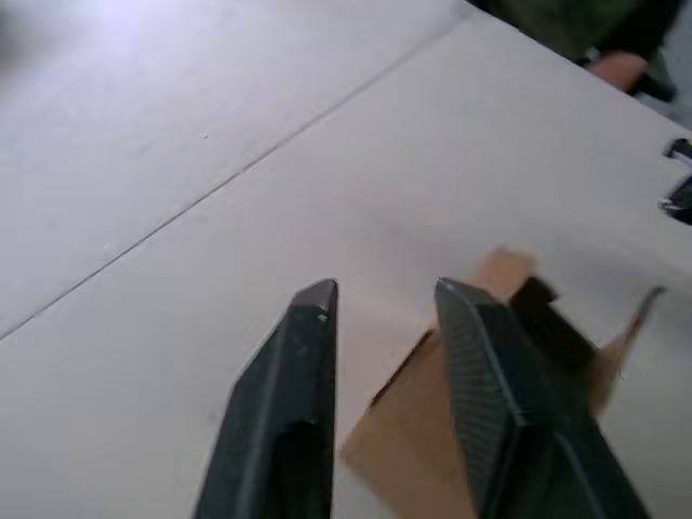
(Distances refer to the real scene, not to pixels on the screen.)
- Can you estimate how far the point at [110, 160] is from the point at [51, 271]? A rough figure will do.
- Just about 9 cm.
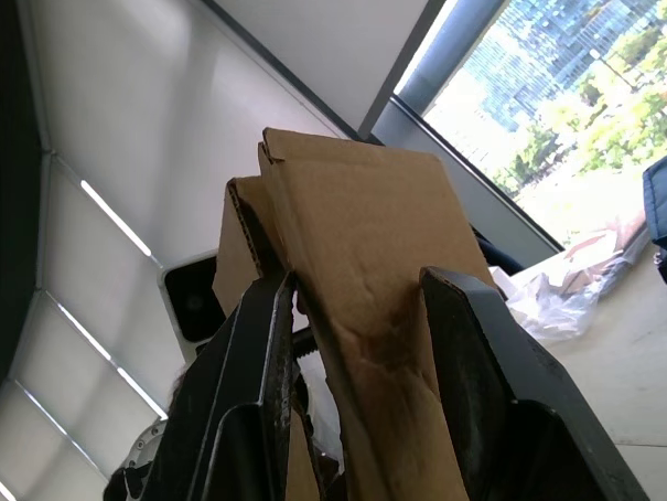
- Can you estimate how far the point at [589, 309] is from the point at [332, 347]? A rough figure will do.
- Just about 47 cm.
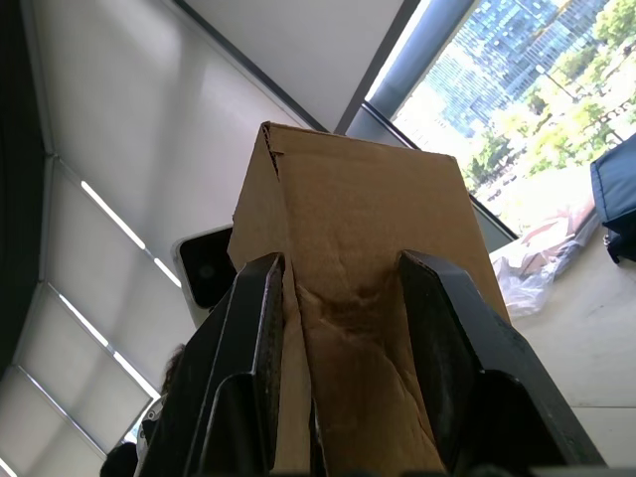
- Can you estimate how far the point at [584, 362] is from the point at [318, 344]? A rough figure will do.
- Just about 36 cm.
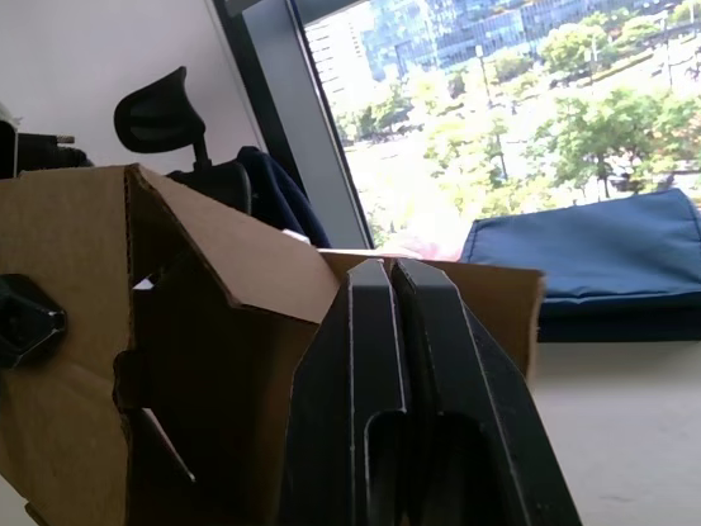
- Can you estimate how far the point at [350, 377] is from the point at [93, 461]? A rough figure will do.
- Just about 9 cm.
